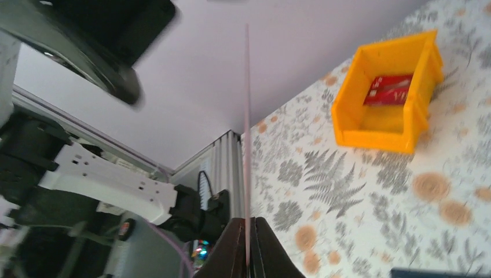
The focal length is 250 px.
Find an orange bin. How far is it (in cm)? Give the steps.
Pixel: (360, 118)
Opposite edges: (381, 149), (393, 39)
Span in pixels = √((393 − 381)² + (149 − 39)²) = 111 px
Actual span ≈ 18.0 cm
Depth = focal length × actual span ÷ span in pixels = 250 × 18.0 ÷ 111 = 40.5 cm
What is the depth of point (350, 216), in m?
0.378
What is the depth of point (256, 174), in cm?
57.8
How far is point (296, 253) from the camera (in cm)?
40.7
